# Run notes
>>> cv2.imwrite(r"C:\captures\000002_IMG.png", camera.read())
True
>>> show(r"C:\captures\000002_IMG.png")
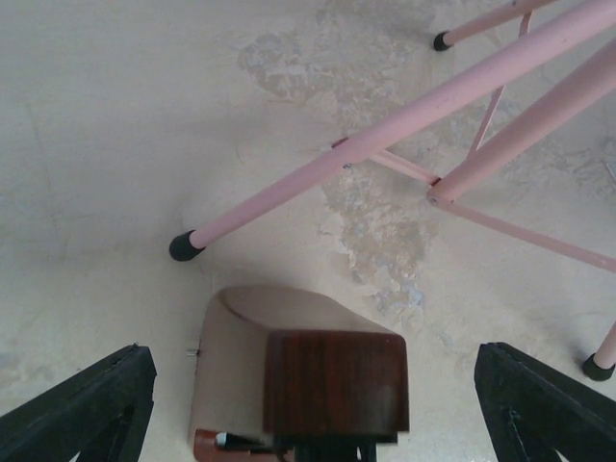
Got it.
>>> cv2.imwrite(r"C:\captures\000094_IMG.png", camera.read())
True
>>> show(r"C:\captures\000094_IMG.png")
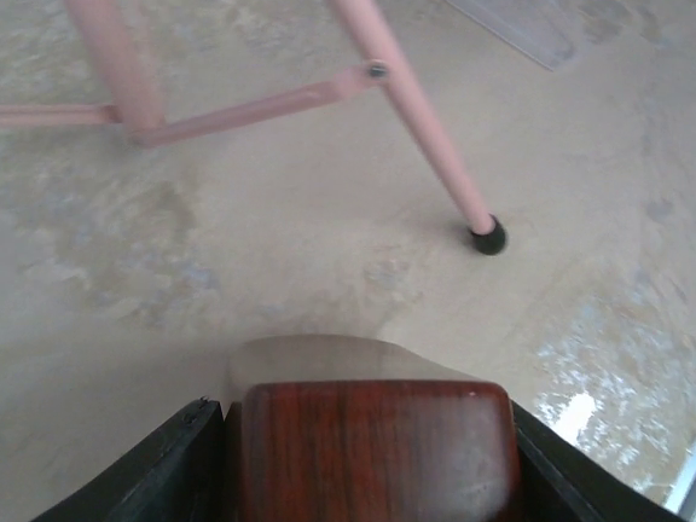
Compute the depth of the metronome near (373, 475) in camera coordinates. Measured from the camera, the metronome near (373, 475) is 0.061 meters away.
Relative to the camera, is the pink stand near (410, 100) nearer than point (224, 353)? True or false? True.
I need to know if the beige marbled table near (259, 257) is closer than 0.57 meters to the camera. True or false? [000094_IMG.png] True.
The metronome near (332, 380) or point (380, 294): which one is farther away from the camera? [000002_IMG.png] Checking the metronome near (332, 380) against point (380, 294), the farther from the camera turns out to be point (380, 294).
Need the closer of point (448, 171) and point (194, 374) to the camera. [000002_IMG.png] Between point (194, 374) and point (448, 171), the nearer to the camera turns out to be point (194, 374).
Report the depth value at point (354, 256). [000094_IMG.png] The camera sees point (354, 256) at a depth of 0.285 meters.
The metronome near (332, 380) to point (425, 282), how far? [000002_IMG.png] Between the metronome near (332, 380) and point (425, 282), the distance is 0.255 meters.
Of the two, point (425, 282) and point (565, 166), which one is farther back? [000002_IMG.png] Comparing point (425, 282) with point (565, 166), the object at greater depth is point (565, 166).
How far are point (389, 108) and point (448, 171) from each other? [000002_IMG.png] Point (389, 108) and point (448, 171) are 0.087 meters apart.
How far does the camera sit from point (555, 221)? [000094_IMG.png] The depth of point (555, 221) is 0.312 meters.
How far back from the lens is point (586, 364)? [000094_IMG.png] From the lens, point (586, 364) is about 0.279 meters away.
